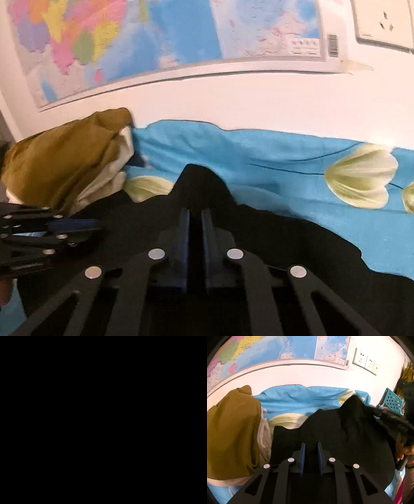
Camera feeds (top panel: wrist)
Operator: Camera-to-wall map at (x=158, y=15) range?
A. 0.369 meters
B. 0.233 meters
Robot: B.
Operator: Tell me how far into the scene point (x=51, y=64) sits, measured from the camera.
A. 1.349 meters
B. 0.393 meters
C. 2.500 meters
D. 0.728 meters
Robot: B.
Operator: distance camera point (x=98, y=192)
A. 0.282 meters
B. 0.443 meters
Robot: A.
